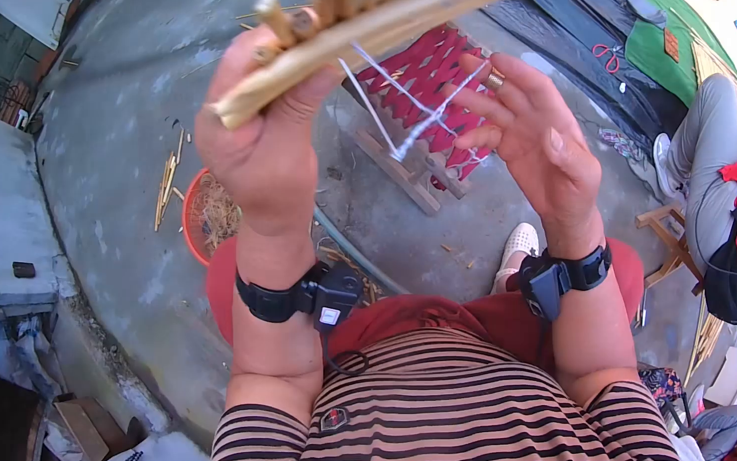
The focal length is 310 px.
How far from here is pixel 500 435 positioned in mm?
178

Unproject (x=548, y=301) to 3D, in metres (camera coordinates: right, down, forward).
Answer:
(0.160, 0.066, 0.237)

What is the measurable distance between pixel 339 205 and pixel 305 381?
52.4cm

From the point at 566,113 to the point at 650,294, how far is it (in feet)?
3.398

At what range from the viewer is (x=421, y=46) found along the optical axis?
46.5 centimetres

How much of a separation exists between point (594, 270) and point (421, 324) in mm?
273

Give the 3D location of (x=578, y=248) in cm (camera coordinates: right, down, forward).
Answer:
(18.1, 1.8, 21.9)

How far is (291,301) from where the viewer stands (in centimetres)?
23.0

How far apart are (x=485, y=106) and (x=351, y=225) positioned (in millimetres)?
567

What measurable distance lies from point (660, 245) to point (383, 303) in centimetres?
101.5

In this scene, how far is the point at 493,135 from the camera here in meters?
0.231

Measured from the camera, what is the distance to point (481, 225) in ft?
2.438

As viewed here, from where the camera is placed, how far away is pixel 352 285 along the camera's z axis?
22.4 cm

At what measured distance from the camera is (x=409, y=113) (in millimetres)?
467

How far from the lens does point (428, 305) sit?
0.454 metres

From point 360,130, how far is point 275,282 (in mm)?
621

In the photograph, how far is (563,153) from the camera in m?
0.159

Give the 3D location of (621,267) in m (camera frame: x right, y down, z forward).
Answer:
(0.297, 0.049, 0.269)
